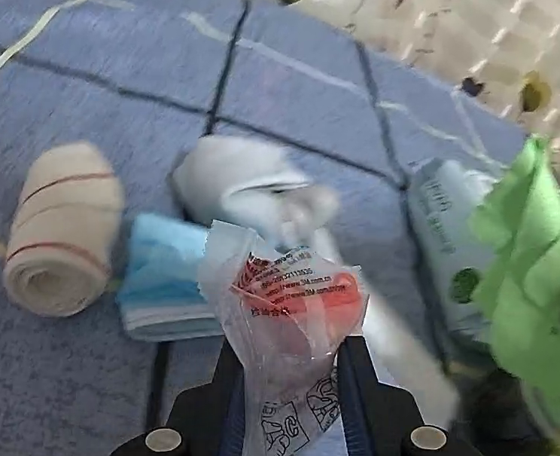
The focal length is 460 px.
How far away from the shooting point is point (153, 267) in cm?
19.3

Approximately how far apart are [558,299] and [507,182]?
49mm

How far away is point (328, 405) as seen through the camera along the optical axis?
11.4 centimetres

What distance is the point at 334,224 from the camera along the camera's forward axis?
30.6cm

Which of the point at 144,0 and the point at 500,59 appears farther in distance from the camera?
the point at 500,59

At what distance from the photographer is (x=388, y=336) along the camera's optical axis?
22.6cm

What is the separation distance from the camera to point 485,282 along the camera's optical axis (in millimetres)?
173

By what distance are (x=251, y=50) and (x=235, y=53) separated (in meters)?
0.025

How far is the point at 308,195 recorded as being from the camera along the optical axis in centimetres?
21.0

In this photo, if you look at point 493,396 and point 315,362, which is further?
point 493,396

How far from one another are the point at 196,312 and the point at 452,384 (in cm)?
16.2

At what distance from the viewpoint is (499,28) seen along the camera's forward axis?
2.036 ft

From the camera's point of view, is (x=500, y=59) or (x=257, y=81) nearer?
(x=257, y=81)

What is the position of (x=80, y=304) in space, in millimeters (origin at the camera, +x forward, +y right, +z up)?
(181, -85, -32)

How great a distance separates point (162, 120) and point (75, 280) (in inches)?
6.37

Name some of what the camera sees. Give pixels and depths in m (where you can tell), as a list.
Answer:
- blue face mask (163, 285): 0.193 m
- rolled bandage (63, 228): 0.169 m
- crinkly clear packet (284, 316)

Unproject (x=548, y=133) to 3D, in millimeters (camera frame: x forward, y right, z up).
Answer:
(754, 503, 180)

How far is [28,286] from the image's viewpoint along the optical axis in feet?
0.545
